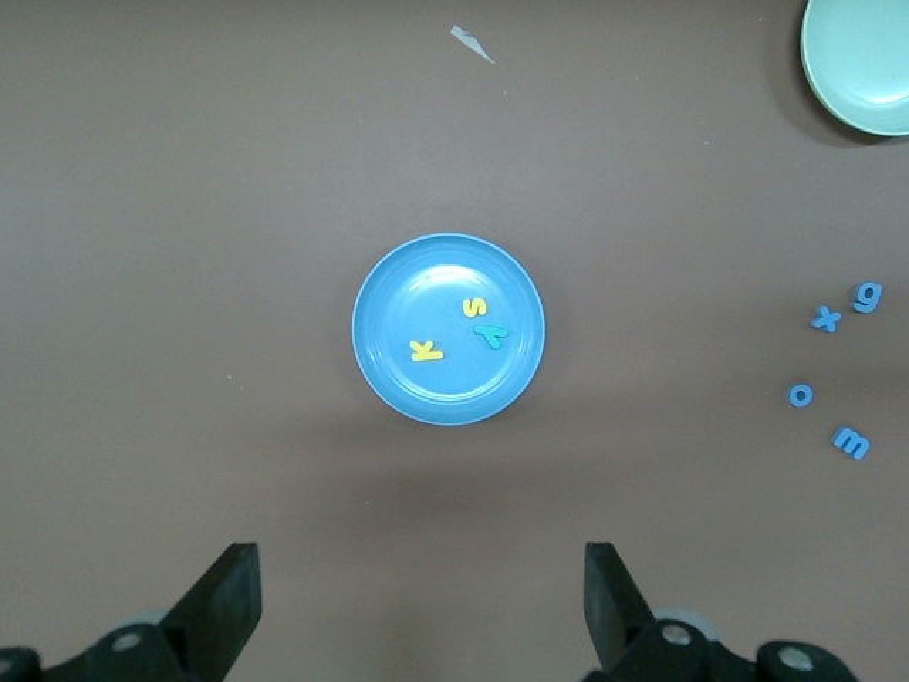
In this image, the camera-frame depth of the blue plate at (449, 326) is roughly 0.58 meters.
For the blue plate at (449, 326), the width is 0.20 meters.
